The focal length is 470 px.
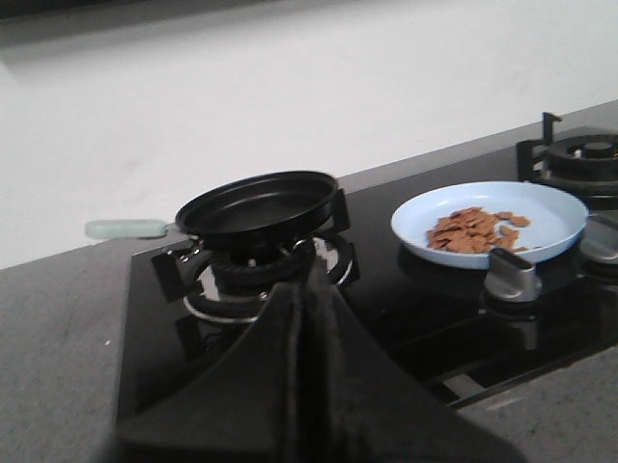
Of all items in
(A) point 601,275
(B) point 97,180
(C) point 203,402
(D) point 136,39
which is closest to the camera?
(C) point 203,402

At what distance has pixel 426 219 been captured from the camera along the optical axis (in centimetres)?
53.6

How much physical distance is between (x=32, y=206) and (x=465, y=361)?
0.605 meters

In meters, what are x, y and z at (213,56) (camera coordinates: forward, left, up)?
(0.670, 0.135, 0.217)

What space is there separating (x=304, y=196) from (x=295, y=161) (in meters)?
0.252

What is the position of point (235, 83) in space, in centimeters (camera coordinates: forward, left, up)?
(69.2, 10.9, 18.5)

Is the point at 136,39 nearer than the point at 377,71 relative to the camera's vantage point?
Yes

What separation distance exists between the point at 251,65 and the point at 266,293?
386 millimetres

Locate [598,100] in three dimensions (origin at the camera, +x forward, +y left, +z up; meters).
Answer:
(0.919, -0.555, 0.211)

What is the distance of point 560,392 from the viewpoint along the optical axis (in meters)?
0.295

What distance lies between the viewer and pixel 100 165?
67.3 cm

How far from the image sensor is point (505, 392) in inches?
11.89

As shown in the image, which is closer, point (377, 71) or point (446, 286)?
point (446, 286)

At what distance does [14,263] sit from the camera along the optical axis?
2.230 ft

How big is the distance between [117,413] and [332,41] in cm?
57.3

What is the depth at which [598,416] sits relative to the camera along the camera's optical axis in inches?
10.77

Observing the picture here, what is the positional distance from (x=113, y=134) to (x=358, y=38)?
1.275 feet

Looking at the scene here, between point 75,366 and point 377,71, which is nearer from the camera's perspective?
point 75,366

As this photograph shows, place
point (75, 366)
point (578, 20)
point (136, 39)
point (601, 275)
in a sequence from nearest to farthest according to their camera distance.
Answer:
point (601, 275)
point (75, 366)
point (136, 39)
point (578, 20)

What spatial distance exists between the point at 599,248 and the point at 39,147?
661mm

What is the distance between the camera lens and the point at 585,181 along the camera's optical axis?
550 mm

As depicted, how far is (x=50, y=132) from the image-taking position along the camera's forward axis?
639 mm

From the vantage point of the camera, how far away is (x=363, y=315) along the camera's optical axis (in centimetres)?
40.3
